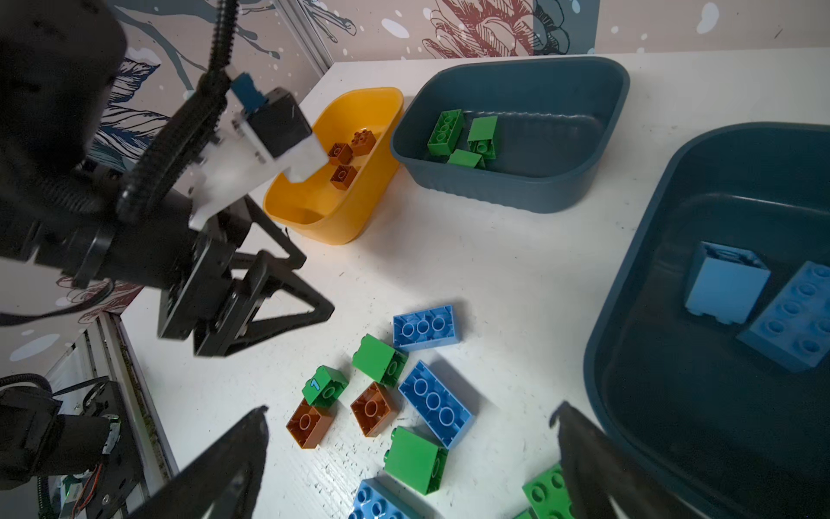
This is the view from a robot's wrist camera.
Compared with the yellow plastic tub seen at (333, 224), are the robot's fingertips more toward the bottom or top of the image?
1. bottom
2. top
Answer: 1
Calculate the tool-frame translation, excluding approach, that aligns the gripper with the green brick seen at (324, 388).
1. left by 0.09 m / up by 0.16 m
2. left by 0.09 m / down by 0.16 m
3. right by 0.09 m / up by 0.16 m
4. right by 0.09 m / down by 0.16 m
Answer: 2
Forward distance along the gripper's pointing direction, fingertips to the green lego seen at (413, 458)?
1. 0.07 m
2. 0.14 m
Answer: 1
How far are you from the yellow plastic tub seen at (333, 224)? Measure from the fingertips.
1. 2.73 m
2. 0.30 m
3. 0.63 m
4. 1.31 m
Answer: 2
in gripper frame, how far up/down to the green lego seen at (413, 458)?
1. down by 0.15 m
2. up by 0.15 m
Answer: 1
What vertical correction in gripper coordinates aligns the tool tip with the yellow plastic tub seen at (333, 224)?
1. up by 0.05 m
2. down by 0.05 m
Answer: 2
